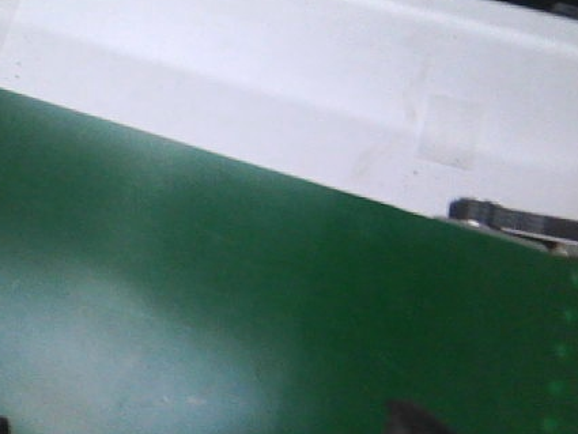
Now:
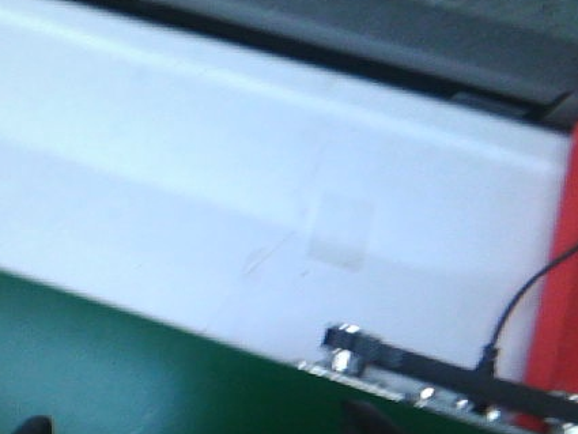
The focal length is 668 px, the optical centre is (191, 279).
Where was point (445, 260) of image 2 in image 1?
[556, 157]
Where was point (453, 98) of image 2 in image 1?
[552, 9]
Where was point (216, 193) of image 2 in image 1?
[325, 98]
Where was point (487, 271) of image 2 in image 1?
out of view
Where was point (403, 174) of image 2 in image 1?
[509, 79]
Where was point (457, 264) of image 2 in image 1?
[568, 160]
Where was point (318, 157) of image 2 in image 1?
[425, 64]
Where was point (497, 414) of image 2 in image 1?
out of view
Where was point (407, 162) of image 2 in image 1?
[513, 68]
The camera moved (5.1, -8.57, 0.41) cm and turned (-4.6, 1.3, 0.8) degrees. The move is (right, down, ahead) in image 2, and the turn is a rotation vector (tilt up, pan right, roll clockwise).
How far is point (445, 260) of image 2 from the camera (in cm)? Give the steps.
Same point in image 1: (556, 157)
Lens distortion: small
Corrected for the turn = (556, 157) rotated by (4.6, -1.3, -0.8) degrees = (541, 97)
Shift in y = 97 − 260 = -163 px
Pixels from centre = 97 − 279 = -182 px
Depth = (focal length × move down − pixels from centre × move ahead) / shift = (668 × (-8.57) − (-182) × 0.41) / (-163) = (-5724.76 − (-74.62)) / (-163) = -5650.14 / (-163) = 34.7 cm
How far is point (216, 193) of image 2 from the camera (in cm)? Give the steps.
Same point in image 1: (325, 98)
Lens distortion: small
Corrected for the turn = (325, 98) rotated by (4.6, -1.3, -0.8) degrees = (310, 38)
Shift in y = 38 − 193 = -155 px
Pixels from centre = 38 − 279 = -241 px
Depth = (focal length × move down − pixels from centre × move ahead) / shift = (668 × (-8.57) − (-241) × 0.41) / (-155) = (-5724.76 − (-98.81)) / (-155) = -5625.95 / (-155) = 36.3 cm
